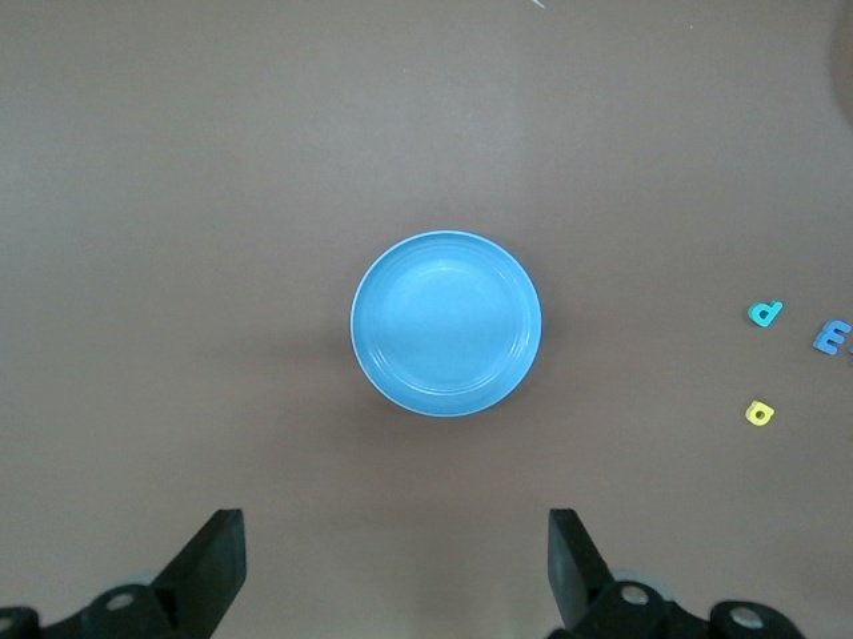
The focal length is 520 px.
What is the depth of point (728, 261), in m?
0.55
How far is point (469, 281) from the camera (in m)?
0.55
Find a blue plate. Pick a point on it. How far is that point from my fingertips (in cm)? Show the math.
Where the fingertips would meet: pixel (398, 520), depth: about 16.4 cm
Blue plate: pixel (445, 320), depth: about 55.3 cm
Forward = object depth - fingertip depth = 55.3 - 16.4 = 38.9 cm
Right of the fingertips: about 2.7 cm
Down from the fingertips: about -6.8 cm
Distance = sqrt(forward^2 + right^2 + down^2) = sqrt(38.9^2 + 2.7^2 + (-6.8)^2) = 39.6 cm
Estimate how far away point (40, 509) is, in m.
0.59
